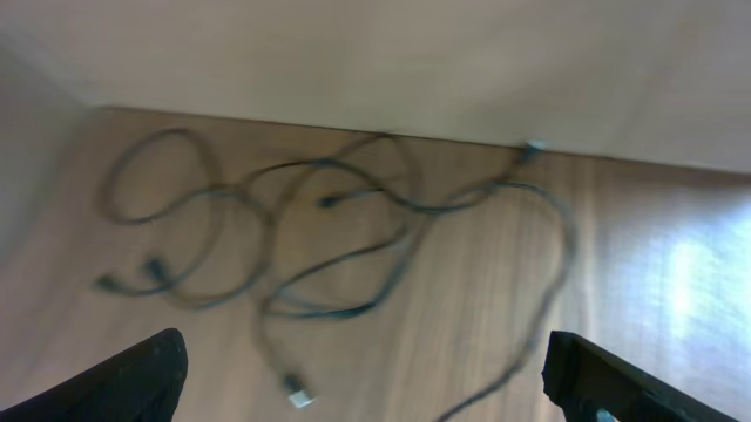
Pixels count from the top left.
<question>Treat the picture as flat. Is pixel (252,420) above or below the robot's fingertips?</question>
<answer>below</answer>
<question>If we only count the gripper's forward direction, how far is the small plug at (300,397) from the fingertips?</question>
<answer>160 mm</answer>
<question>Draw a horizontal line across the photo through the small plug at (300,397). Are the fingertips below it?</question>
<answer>no</answer>
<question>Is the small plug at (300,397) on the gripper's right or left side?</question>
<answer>left</answer>
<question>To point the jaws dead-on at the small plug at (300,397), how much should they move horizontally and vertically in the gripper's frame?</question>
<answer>left 63 mm, down 215 mm</answer>
